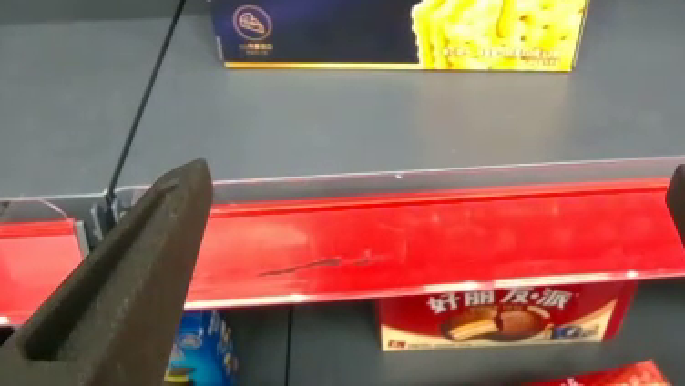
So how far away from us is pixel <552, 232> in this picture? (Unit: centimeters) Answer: 21.7
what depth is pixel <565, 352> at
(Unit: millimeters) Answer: 599
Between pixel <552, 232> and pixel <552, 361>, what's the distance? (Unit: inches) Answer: 17.0
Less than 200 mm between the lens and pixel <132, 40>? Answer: No
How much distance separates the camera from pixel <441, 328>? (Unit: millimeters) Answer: 603
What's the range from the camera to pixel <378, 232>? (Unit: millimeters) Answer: 219
